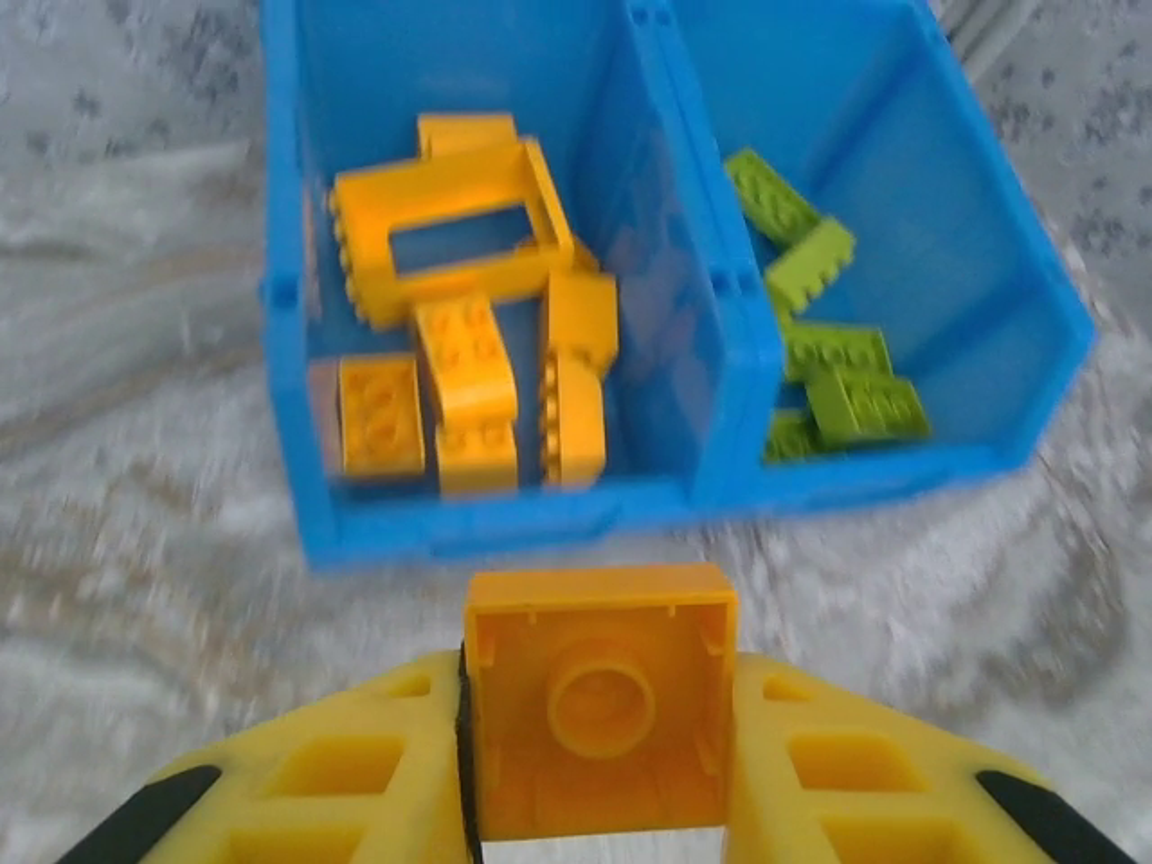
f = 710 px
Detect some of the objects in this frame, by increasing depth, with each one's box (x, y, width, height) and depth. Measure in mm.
- blue plastic bin: [261, 0, 830, 569], 295 mm
- green toy brick: [806, 369, 125, 77], 319 mm
- green toy brick: [765, 410, 58, 53], 335 mm
- green toy brick: [765, 218, 90, 97], 363 mm
- green toy brick: [781, 322, 112, 61], 366 mm
- green toy brick: [725, 149, 94, 99], 406 mm

